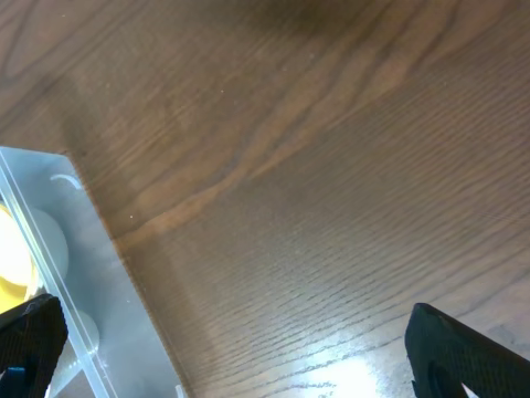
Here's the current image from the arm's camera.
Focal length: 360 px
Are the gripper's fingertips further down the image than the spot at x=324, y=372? No.
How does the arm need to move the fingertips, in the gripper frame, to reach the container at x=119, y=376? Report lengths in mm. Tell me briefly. Roughly 114 millimetres to the left, 244 millimetres down and 181 millimetres forward.
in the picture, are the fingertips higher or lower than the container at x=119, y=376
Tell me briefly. In the picture, the fingertips appear higher than the container at x=119, y=376.
